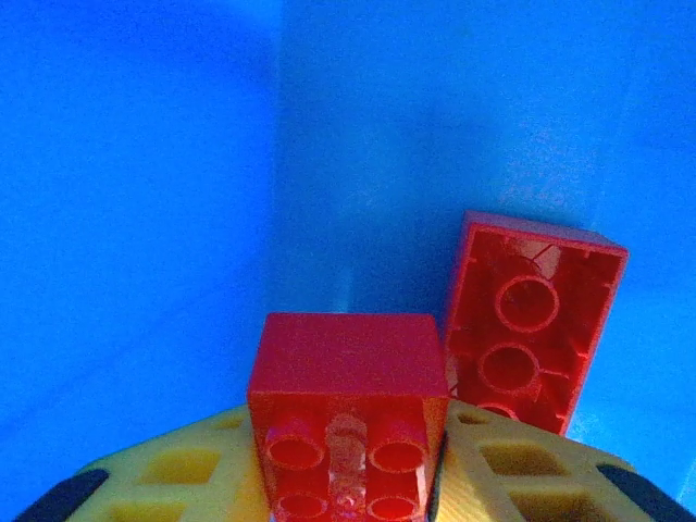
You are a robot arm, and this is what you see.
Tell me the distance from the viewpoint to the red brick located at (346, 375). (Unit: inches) About 2.7 inches.
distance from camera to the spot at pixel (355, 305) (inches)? About 5.0 inches.
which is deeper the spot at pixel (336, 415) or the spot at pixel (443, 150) The spot at pixel (443, 150).
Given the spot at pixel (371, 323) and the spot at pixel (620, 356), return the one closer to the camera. The spot at pixel (371, 323).
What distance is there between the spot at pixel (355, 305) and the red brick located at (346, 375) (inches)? About 2.3 inches.
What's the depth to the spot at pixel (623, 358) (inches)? About 4.5 inches.
